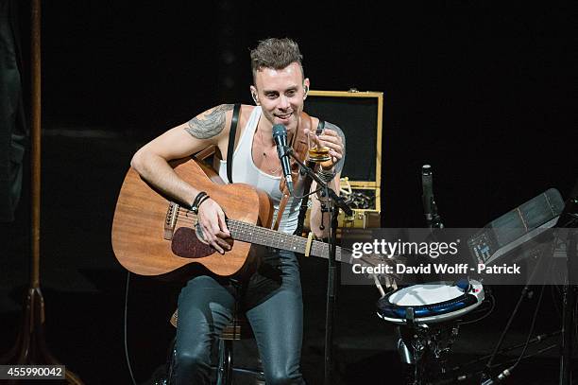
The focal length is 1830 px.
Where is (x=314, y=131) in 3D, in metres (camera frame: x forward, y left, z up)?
(7.75, -0.11, 0.26)

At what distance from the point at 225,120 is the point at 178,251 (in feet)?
2.09

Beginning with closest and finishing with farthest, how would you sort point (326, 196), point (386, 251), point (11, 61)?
point (326, 196), point (11, 61), point (386, 251)

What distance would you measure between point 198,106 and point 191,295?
745 cm

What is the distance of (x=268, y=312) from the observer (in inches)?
308

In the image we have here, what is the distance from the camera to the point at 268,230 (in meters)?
7.89

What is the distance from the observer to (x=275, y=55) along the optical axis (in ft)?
26.1

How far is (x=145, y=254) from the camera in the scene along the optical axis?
27.2ft

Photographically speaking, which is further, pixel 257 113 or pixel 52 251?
pixel 52 251

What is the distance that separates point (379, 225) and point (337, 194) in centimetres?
347

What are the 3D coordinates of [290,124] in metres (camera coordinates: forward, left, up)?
(8.05, -0.01, 0.30)

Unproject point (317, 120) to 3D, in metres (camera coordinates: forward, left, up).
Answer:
(8.60, -0.14, 0.34)

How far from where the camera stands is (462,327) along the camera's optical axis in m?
11.1

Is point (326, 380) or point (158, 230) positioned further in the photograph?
point (158, 230)

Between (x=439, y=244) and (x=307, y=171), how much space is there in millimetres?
2906

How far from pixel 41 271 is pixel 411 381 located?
179 inches

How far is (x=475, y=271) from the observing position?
28.9ft

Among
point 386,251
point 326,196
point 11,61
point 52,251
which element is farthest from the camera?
point 52,251

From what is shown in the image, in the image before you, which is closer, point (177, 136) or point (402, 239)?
point (177, 136)

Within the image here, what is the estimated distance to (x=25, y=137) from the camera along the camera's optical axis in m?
8.38

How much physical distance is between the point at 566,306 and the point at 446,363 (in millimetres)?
1320

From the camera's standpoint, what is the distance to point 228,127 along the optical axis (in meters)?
8.34

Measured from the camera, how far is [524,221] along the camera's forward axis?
805 centimetres
